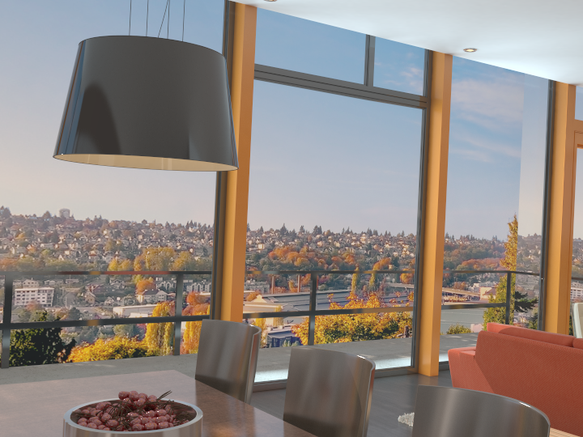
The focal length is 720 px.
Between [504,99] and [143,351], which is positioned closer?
[143,351]

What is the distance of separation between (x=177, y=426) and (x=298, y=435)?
47 cm

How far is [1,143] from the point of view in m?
4.96

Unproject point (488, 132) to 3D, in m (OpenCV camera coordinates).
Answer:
(2.11, -0.92, 7.57)

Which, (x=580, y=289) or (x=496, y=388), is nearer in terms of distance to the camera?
(x=496, y=388)

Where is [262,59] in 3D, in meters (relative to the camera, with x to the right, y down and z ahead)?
(-0.24, -1.33, 6.05)

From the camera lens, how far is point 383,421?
5262 millimetres

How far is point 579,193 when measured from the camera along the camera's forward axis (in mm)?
8312

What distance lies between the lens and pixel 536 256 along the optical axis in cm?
805

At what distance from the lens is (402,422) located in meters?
5.24

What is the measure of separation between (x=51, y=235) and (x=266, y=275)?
180cm

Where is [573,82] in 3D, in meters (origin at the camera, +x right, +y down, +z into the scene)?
(3.17, -1.53, 7.93)

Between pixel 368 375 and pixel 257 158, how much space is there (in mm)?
3761

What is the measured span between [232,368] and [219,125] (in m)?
1.47

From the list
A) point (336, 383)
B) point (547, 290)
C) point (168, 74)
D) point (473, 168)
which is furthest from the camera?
point (547, 290)

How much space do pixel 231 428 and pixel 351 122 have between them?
4.43m

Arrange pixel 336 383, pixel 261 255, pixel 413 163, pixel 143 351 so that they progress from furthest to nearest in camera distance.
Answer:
pixel 413 163 → pixel 261 255 → pixel 143 351 → pixel 336 383

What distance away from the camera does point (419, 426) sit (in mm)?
2130

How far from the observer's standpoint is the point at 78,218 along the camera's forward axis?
5.25 metres

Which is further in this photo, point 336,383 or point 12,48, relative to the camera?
point 12,48

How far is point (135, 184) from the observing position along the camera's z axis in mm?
5475

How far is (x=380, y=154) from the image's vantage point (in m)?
6.77

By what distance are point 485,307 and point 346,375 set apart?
5342 mm
